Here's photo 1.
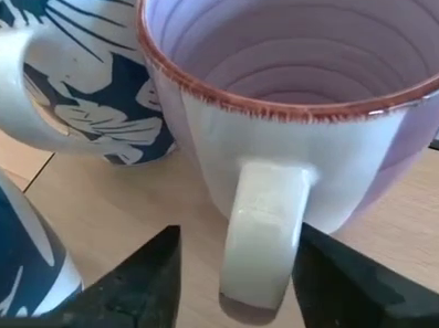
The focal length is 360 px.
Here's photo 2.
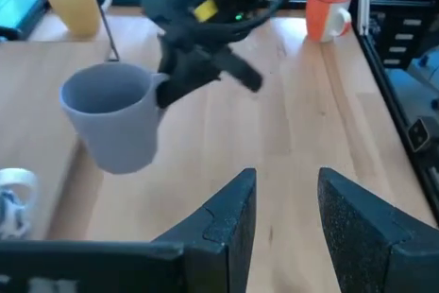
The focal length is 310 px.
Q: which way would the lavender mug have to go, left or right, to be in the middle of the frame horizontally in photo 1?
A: Left.
